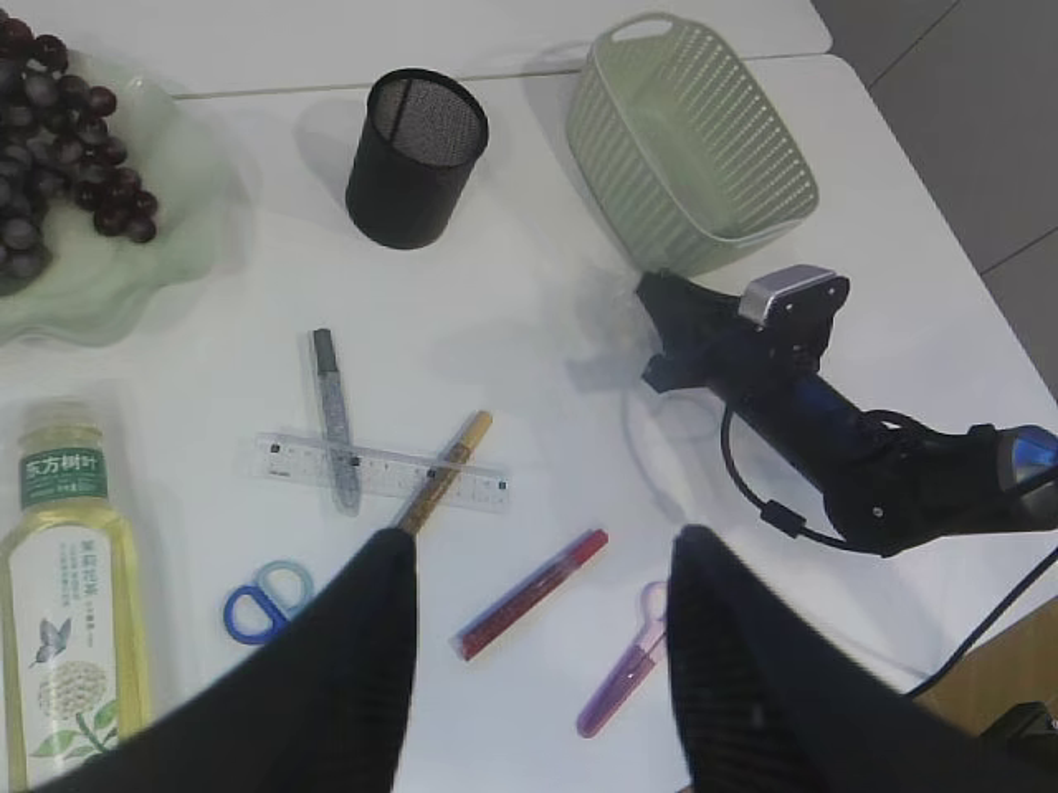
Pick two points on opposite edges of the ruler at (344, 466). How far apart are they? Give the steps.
Physical size ~ 16.9 cm
Opposite edges: (255, 453), (510, 491)
Size in pixels = sqrt((510 - 255)**2 + (491 - 453)**2) = 258 px
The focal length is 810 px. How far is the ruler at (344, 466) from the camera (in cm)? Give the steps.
Distance from the camera = focal length * physical size / size in pixels = 810 * 16.9 / 258 = 53.1 cm
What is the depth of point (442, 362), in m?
0.591
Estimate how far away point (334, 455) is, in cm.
52.4
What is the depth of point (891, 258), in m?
0.821
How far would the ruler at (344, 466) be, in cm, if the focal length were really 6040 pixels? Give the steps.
Distance from the camera = focal length * physical size / size in pixels = 6040 * 16.9 / 258 = 395.6 cm
